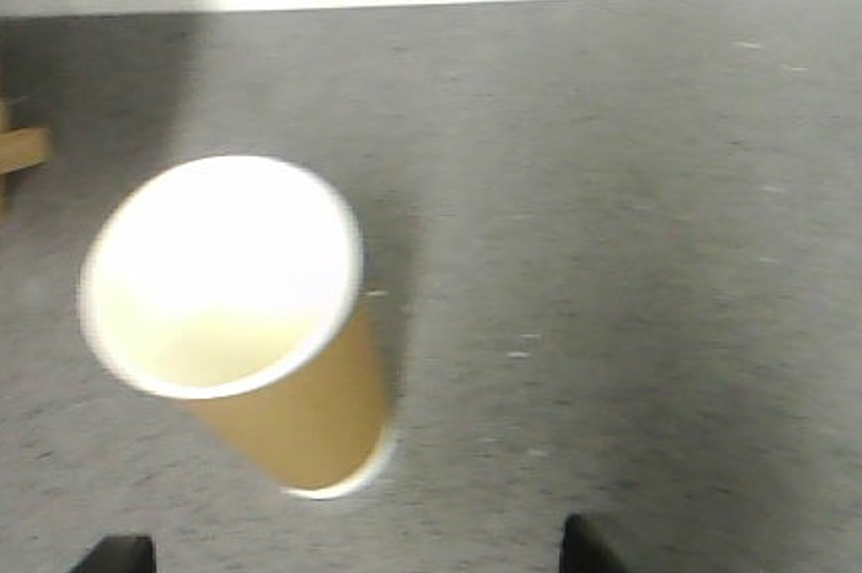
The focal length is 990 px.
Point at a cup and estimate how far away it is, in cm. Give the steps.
Pixel: (221, 277)
Edge pixels: (197, 415), (341, 198)
Apparent size = sqrt((341 - 197)^2 + (415 - 198)^2) = 260 px
Physical size: about 8.4 cm
Distance from the camera = focal length * physical size / apparent size = 990 * 8.4 / 260 = 32.0 cm
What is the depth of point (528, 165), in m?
0.475
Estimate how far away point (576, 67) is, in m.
0.498
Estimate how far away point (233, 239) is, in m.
0.348
